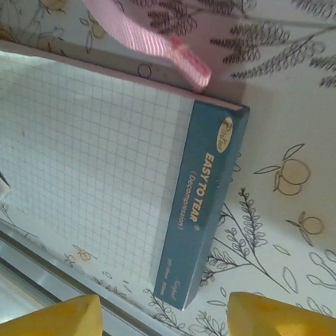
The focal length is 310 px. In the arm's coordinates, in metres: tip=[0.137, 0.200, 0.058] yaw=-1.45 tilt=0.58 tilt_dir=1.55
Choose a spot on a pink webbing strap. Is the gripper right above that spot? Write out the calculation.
Pink webbing strap: at (151, 39)
Going straight down, the gripper lands at: (224, 239)
Offset right in the image ≈ -0.024 m
Offset up in the image ≈ 0.076 m
Image right, in the arm's axes = (cos(yaw), sin(yaw)) = (cos(-1.45), sin(-1.45)) = (0.121, -0.993)
Image up, in the arm's axes = (-sin(yaw), cos(yaw)) = (0.993, 0.121)
Move = offset right * image right + offset up * image up = -0.024 * (0.121, -0.993) + 0.076 * (0.993, 0.121) = (0.073, 0.033) m
New position = tip + move = (0.137, 0.200) + (0.073, 0.033) = (0.210, 0.233) m
Distance to move = sqrt(0.073^2 + 0.033^2) = 0.080 m
Lined up (within 0.02 m)? 0.080 >= 0.02, so no
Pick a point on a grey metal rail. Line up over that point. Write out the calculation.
Grey metal rail: at (1, 258)
Going straight down, the gripper lands at: (224, 239)
Offset right in the image ≈ -0.190 m
Offset up in the image ≈ -0.076 m
Image right, in the arm's axes = (cos(yaw), sin(yaw)) = (cos(-1.45), sin(-1.45)) = (0.121, -0.993)
Image up, in the arm's axes = (-sin(yaw), cos(yaw)) = (0.993, 0.121)
Move = offset right * image right + offset up * image up = -0.190 * (0.121, -0.993) + (-0.076) * (0.993, 0.121) = (-0.098, 0.179) m
New position = tip + move = (0.137, 0.200) + (-0.098, 0.179) = (0.039, 0.379) m
Distance to move = sqrt((-0.098)^2 + 0.179^2) = 0.204 m
Lined up already (within 0.02 m)? 0.204 >= 0.02, so no
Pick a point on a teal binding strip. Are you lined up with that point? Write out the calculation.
Teal binding strip: at (203, 206)
Going straight down, the gripper lands at: (224, 239)
Offset right in the image ≈ -0.004 m
Offset up in the image ≈ 0.020 m
Image right, in the arm's axes = (cos(yaw), sin(yaw)) = (cos(-1.45), sin(-1.45)) = (0.121, -0.993)
Image up, in the arm's axes = (-sin(yaw), cos(yaw)) = (0.993, 0.121)
Move = offset right * image right + offset up * image up = -0.004 * (0.121, -0.993) + 0.020 * (0.993, 0.121) = (0.019, 0.006) m
New position = tip + move = (0.137, 0.200) + (0.019, 0.006) = (0.156, 0.206) m
Distance to move = sqrt(0.019^2 + 0.006^2) = 0.01992 m
Lined up (within 0.02 m)? 0.01992 < 0.02, so yes
